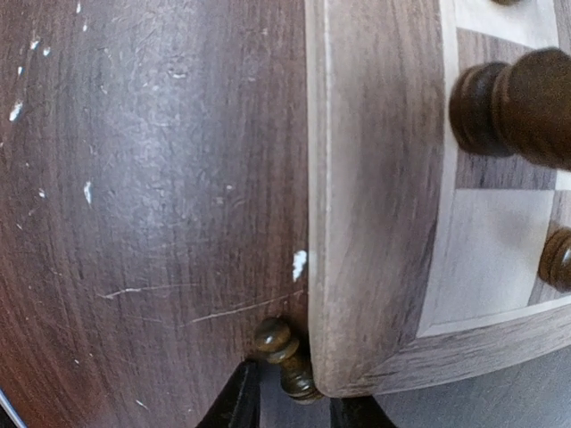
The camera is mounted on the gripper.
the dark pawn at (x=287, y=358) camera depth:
83 mm
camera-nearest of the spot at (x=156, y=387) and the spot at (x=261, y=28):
the spot at (x=261, y=28)
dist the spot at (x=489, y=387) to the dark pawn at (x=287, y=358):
102 mm
